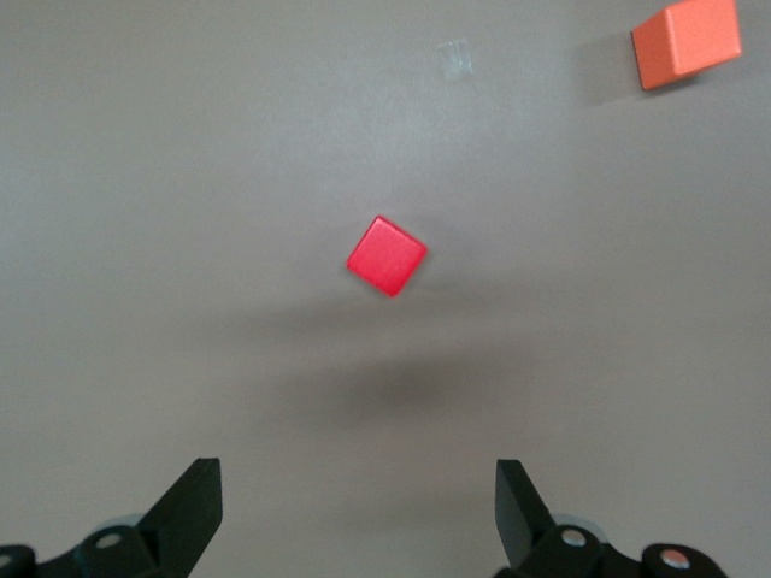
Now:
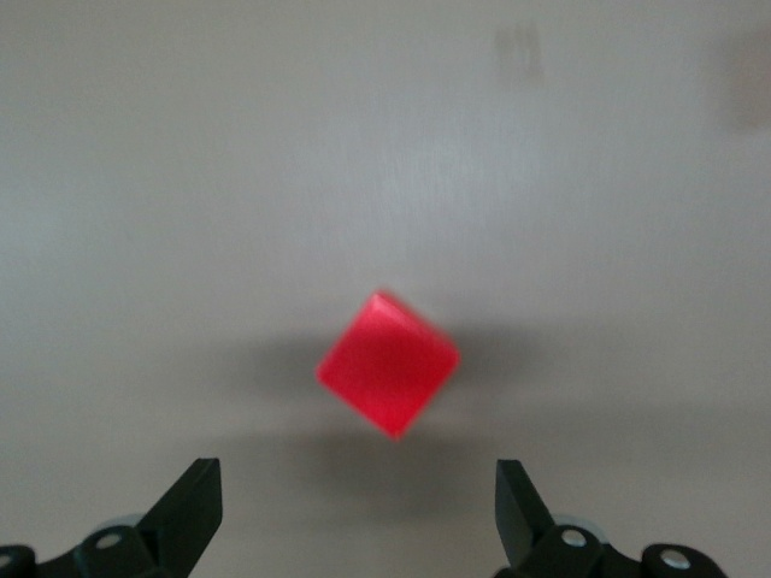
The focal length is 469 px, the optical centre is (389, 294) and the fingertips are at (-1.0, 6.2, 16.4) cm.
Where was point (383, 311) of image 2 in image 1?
[384, 226]
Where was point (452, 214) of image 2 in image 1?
[419, 166]
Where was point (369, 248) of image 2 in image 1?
[369, 190]
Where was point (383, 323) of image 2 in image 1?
[384, 233]
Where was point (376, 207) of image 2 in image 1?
[371, 164]
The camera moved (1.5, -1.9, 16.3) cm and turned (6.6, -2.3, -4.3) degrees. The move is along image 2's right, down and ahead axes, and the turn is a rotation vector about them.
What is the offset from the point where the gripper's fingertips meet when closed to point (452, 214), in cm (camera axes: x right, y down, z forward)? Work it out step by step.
Match in image 1: (419, 166)
Lens distortion: small, but the point shifts too little to triangulate reliably
Depth by eye ≈ 25.1 cm
Right of the camera = (x − centre x) × depth ÷ focal length = (452 − 389) × 25.1 ÷ 469 = 3.4 cm
Down from the camera = (y − centre y) × depth ÷ focal length = (214 − 294) × 25.1 ÷ 469 = -4.3 cm
Offset = (right, down, depth) − fingertips = (3.4, -4.3, 25.1) − (-1.0, 6.2, 16.4) = (4.4, -10.5, 8.7) cm
Between the fingers? no
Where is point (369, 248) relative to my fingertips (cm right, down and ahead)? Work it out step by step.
Match in image 1: (369, 190)
Lens distortion: small
With the camera's turn undone = (369, 190) rotated by (-6.6, 2.3, 4.3) degrees = (394, 245)
Shift in x = 394 − 369 = 25 px
Pixels from centre = 394 − 389 = 5 px
Depth = (focal length × move right − pixels from centre × move ahead) ÷ shift = (469 × 1.5 − 5 × 16.3) ÷ 25 = (703.5 − 81.5) ÷ 25 = 622 ÷ 25 = 24.9 cm
Right of the camera = (x − centre x) × depth ÷ focal length = (369 − 389) × 24.9 ÷ 469 = -1.1 cm
Down from the camera = (y − centre y) × depth ÷ focal length = (248 − 294) × 24.9 ÷ 469 = -2.4 cm
Offset = (right, down, depth) − fingertips = (-1.1, -2.4, 24.9) − (-1.0, 6.2, 16.4) = (-0.1, -8.6, 8.5) cm
Between the fingers? no
